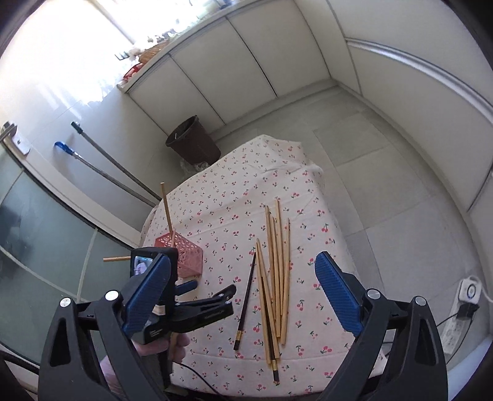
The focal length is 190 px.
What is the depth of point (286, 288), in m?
0.294
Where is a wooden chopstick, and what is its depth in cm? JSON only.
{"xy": [288, 231], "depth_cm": 35.5}
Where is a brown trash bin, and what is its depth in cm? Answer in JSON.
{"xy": [189, 139], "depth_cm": 100.7}
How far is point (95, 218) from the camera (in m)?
0.510
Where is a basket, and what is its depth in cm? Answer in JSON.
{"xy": [190, 254], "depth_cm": 40.9}
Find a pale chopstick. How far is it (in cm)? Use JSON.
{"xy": [259, 248], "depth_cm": 37.2}
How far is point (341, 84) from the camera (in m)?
0.899
